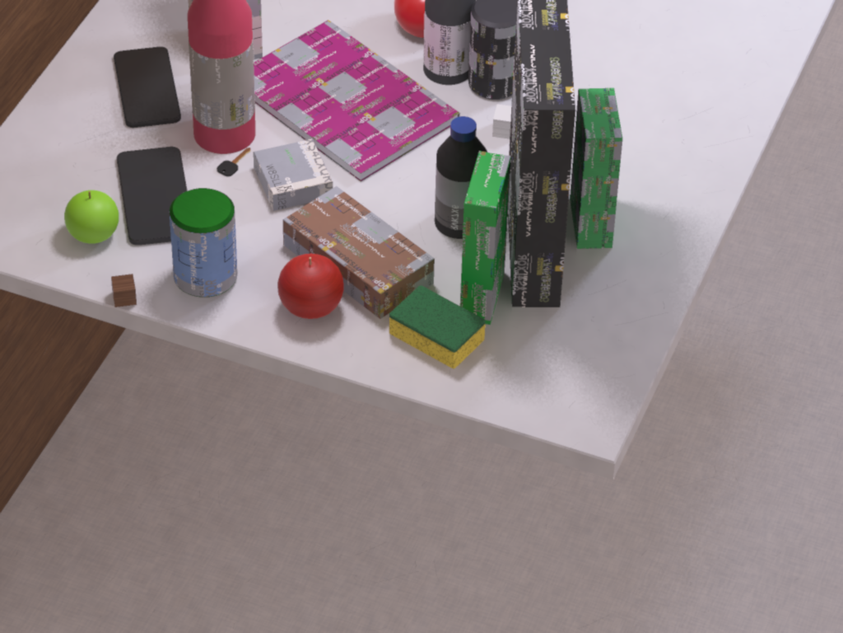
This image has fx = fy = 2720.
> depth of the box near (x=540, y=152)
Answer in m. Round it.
3.0 metres
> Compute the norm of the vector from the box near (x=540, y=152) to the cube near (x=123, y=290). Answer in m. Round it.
0.5 metres
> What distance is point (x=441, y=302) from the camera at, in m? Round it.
3.1 metres
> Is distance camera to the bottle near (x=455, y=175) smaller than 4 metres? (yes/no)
yes
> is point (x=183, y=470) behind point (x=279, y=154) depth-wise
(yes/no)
yes
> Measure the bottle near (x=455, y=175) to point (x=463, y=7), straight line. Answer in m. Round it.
0.3 metres
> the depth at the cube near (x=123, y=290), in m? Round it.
3.1 metres
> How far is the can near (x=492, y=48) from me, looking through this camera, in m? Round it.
3.3 metres
